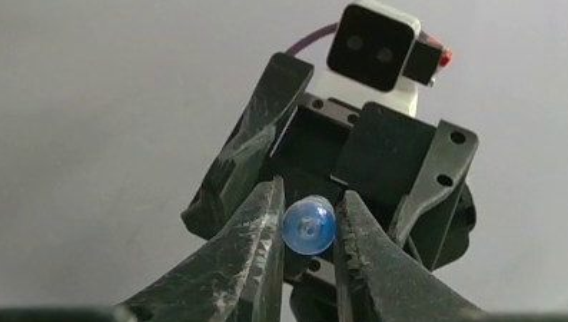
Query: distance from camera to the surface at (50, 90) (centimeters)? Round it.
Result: From the viewpoint of this photo, the surface at (50, 90) is 64cm away.
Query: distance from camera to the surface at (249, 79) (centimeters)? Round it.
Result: From the viewpoint of this photo, the surface at (249, 79) is 68cm away.
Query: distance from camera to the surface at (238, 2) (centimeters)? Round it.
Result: From the viewpoint of this photo, the surface at (238, 2) is 65cm away.
